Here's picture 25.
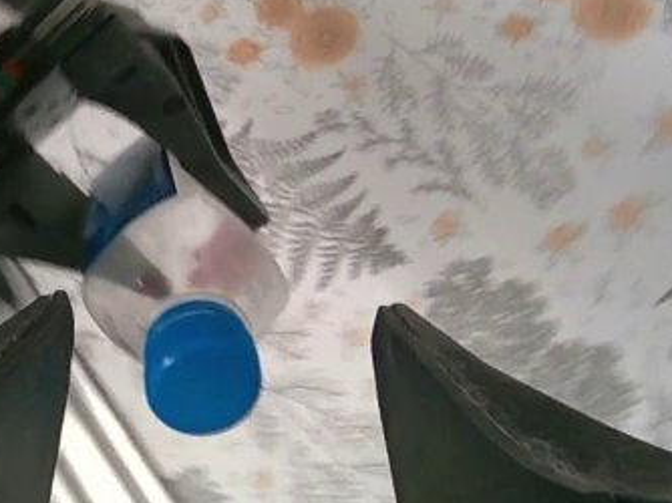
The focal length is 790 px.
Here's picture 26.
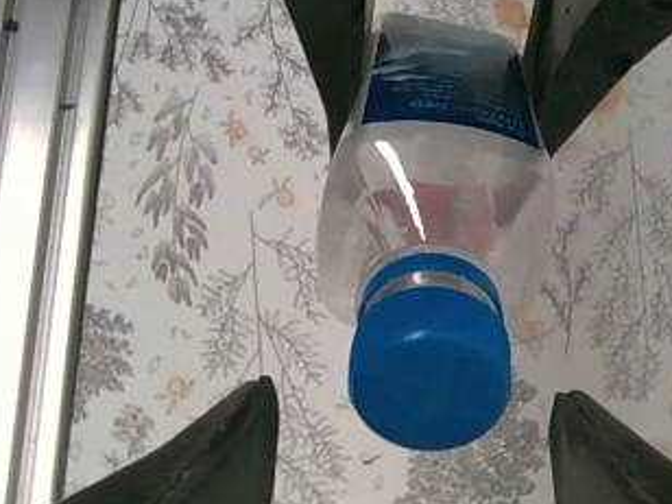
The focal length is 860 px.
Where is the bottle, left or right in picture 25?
Left
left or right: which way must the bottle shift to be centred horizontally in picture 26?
Left
